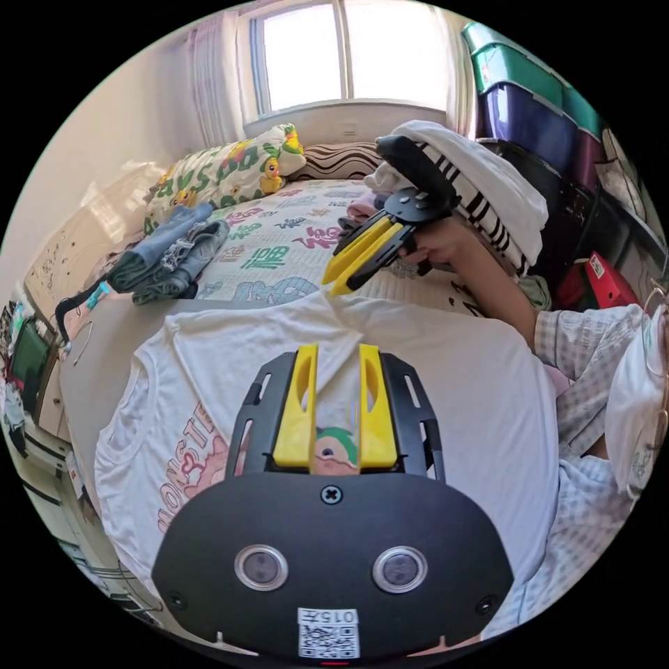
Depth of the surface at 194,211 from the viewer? ~0.440 m.
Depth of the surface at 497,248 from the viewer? ~0.311 m.
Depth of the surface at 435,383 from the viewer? ~0.251 m.
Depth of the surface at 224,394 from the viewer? ~0.263 m.
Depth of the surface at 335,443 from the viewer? ~0.217 m.
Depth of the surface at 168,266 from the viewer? ~0.355 m.
